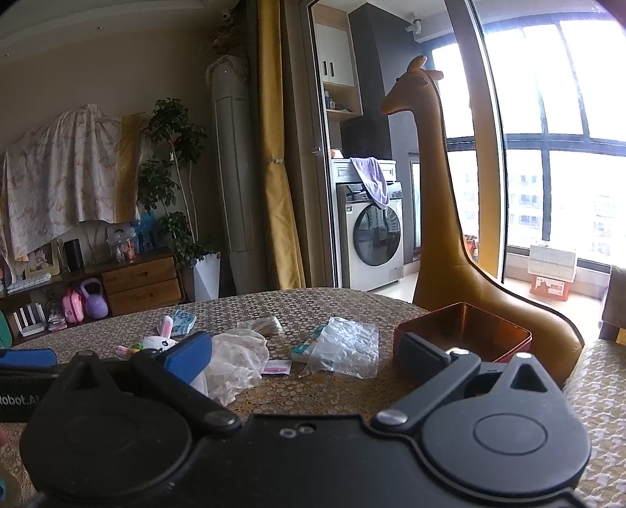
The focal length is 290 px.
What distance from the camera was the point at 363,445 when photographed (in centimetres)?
4.9

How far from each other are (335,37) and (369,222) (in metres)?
1.789

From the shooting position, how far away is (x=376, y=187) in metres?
2.030

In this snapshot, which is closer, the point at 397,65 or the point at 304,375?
the point at 304,375

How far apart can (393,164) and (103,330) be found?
7.279 ft

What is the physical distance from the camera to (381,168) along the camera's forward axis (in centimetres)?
211.5

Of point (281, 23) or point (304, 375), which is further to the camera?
point (281, 23)

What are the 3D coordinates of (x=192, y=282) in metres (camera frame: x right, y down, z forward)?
(-0.776, 0.101, 1.857)

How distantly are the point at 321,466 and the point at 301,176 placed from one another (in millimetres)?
1825

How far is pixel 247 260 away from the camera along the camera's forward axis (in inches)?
77.60

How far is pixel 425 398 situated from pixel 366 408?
13.80 inches

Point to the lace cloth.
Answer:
[238,359]

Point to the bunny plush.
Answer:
[160,339]

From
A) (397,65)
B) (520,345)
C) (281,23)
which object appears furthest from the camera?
(397,65)

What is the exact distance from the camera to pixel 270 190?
1.763m

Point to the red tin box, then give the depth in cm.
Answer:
(461,328), 51.8 cm

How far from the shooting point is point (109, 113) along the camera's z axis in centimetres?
153.0

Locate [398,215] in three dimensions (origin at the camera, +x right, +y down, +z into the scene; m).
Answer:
(0.734, -0.421, 2.240)

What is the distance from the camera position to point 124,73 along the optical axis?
149.4 centimetres

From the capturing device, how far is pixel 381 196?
2048 mm
